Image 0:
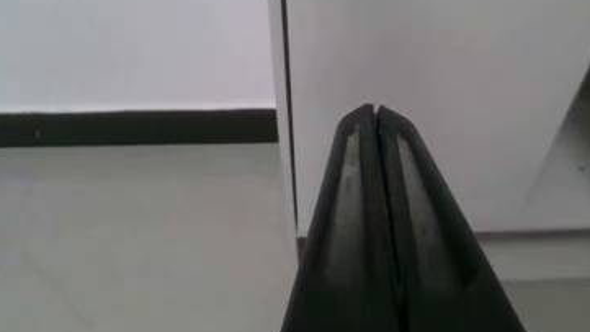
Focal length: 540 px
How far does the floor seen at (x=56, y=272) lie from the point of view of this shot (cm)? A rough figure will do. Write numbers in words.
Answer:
sixty-nine centimetres
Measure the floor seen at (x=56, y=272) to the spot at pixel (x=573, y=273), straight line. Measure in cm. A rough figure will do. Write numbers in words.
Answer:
sixty-six centimetres
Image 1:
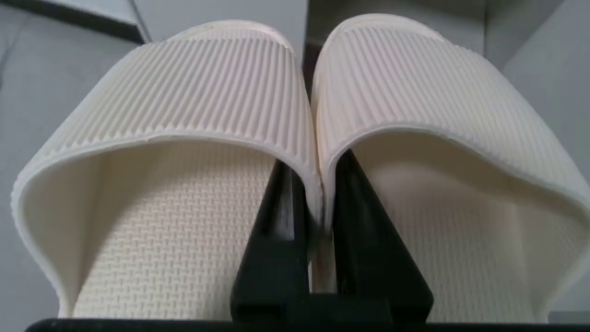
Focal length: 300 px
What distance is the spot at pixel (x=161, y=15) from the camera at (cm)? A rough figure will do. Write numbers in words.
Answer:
thirty-four centimetres
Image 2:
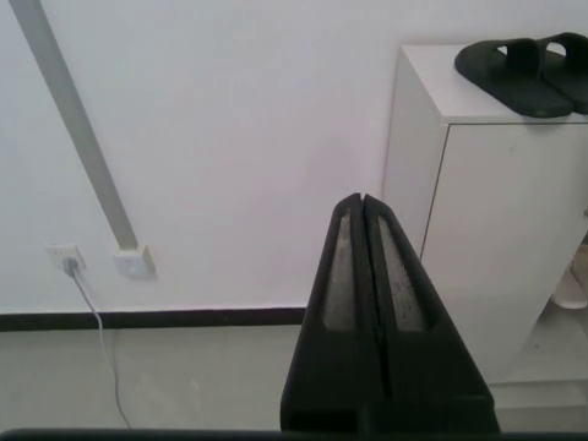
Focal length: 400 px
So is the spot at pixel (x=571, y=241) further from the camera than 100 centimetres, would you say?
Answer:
nope
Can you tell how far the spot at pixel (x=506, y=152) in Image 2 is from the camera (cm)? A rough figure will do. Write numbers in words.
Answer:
forty-three centimetres
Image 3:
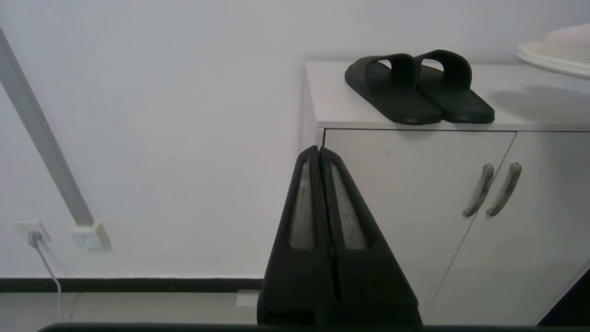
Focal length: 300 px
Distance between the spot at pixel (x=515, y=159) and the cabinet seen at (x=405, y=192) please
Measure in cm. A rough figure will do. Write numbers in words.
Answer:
fourteen centimetres
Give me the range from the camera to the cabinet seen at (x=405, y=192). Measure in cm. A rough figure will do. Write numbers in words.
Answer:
forty centimetres
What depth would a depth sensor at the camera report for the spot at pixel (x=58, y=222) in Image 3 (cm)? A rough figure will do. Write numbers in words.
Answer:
seventy-six centimetres
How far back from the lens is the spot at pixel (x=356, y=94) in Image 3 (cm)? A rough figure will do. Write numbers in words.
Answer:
forty centimetres
